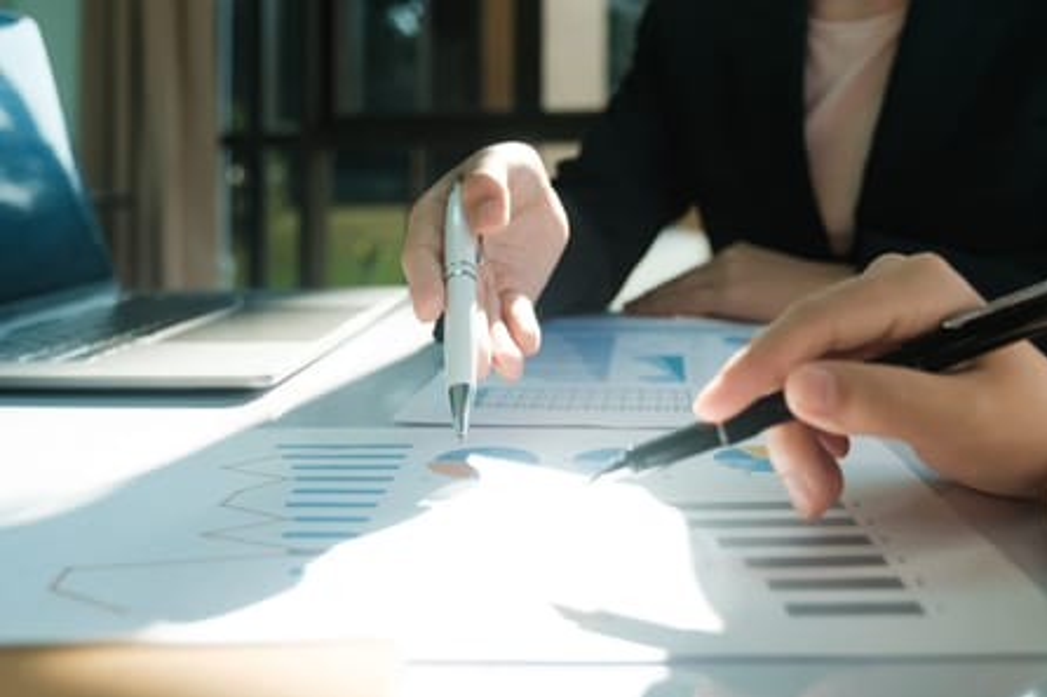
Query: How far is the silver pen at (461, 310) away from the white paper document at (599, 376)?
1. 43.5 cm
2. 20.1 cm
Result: 2.
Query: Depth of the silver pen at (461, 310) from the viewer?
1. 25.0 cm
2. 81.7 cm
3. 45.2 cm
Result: 2.
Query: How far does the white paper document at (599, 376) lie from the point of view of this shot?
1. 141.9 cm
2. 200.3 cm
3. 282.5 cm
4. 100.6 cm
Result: 4.
